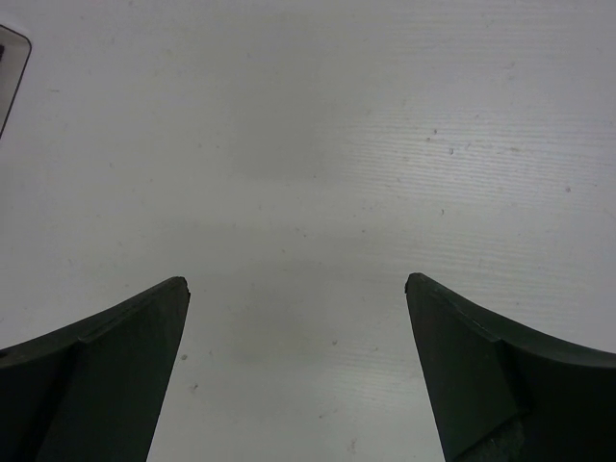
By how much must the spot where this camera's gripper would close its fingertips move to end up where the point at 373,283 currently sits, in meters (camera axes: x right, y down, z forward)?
(0.055, 0.019, 0.145)

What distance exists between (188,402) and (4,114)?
0.30 meters

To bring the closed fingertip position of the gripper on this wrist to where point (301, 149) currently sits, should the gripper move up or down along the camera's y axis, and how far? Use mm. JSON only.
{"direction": "up", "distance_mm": 84}

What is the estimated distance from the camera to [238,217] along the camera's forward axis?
0.31m

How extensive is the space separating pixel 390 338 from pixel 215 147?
0.20 m

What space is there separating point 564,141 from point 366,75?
0.490 feet

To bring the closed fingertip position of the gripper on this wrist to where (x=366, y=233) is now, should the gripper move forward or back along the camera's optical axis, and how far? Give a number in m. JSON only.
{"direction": "forward", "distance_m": 0.143}

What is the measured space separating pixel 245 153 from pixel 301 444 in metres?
0.24

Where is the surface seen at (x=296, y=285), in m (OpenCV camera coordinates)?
(-0.010, 0.041, 0.303)

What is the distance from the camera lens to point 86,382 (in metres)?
0.08

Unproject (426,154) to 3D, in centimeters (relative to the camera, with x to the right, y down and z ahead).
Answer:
(8.7, -5.9, 28.1)

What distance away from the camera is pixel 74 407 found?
0.08 metres

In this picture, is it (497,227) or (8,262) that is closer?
(497,227)

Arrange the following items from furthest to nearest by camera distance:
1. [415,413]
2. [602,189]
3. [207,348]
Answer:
[207,348] > [415,413] > [602,189]

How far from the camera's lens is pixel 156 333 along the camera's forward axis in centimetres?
11.9

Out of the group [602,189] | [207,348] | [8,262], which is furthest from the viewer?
[8,262]

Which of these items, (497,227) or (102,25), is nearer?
(497,227)

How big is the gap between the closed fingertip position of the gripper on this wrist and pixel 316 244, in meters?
0.15

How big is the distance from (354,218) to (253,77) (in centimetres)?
13.6

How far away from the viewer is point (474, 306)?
0.11m

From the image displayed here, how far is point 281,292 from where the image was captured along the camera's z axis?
0.30 meters

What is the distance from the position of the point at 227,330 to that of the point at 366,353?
0.11m

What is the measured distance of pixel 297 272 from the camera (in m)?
0.30

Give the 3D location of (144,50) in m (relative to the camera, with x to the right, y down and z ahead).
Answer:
(-0.134, -0.149, 0.307)

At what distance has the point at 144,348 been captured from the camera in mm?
110

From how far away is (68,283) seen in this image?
1.092 ft

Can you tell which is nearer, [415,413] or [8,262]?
[415,413]
